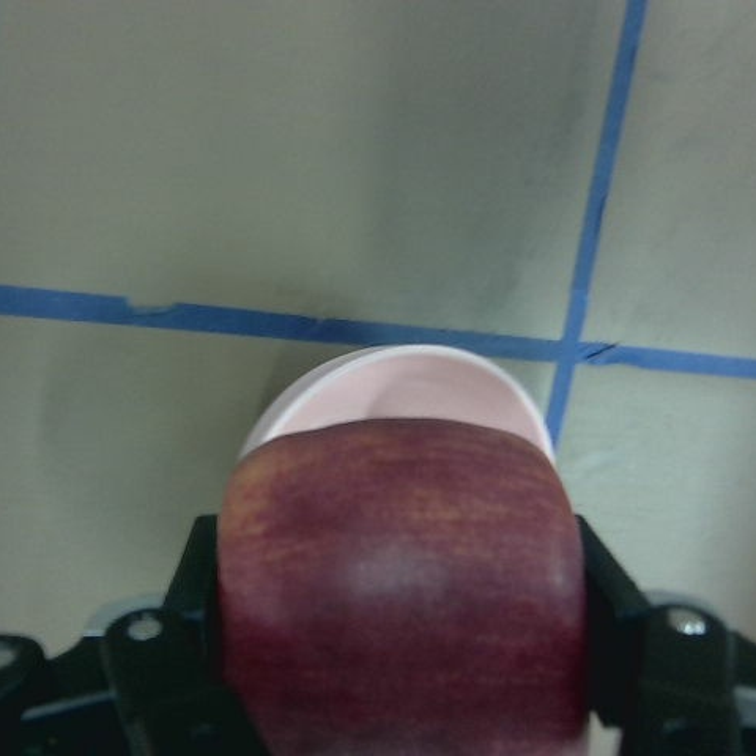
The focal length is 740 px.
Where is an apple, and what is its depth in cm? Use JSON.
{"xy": [402, 586], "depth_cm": 11.6}
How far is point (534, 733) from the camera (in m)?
0.12
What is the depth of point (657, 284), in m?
0.34
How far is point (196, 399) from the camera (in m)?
0.27
